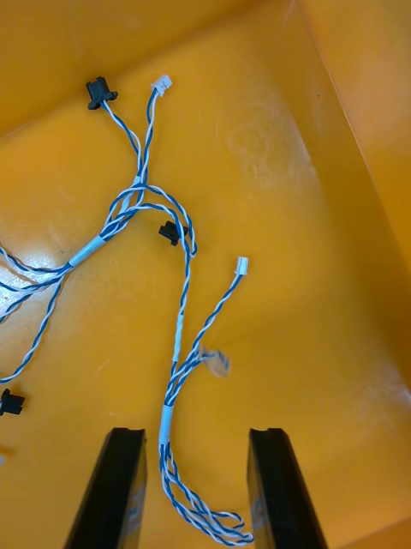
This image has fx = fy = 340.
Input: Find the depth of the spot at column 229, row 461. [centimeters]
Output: 17.4 cm
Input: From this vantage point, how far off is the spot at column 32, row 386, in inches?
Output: 6.7 in
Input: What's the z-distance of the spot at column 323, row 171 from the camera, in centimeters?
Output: 15.8 cm
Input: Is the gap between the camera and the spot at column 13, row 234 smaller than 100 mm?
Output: Nope
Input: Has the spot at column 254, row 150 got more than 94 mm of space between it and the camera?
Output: Yep
